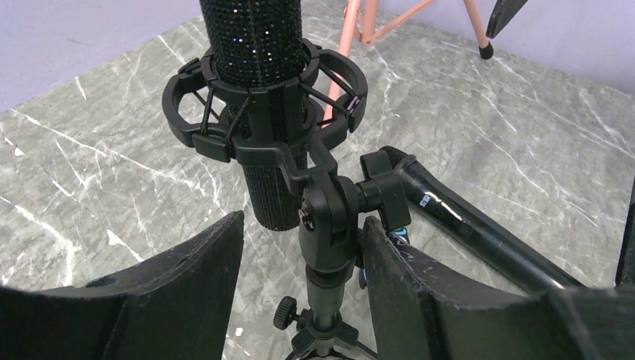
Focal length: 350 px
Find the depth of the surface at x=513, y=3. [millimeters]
I'd say 185 millimeters.
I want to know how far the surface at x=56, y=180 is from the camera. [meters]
0.387 meters or so.
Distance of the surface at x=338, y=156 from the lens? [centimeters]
It's roughly 41.8 centimeters from the lens.
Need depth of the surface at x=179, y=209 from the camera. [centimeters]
Close to 36.6 centimeters.
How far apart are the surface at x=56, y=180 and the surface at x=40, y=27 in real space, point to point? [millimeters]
About 228 millimeters.
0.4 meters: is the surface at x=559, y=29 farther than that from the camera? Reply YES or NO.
YES
